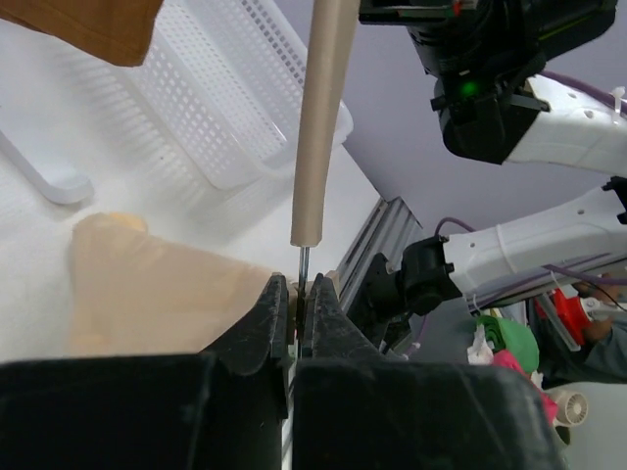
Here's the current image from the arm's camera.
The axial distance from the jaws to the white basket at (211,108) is 0.248 metres.
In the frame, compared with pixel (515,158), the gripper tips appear lower.
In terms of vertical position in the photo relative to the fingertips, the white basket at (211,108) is further up.
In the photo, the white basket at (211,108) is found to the left of the gripper.
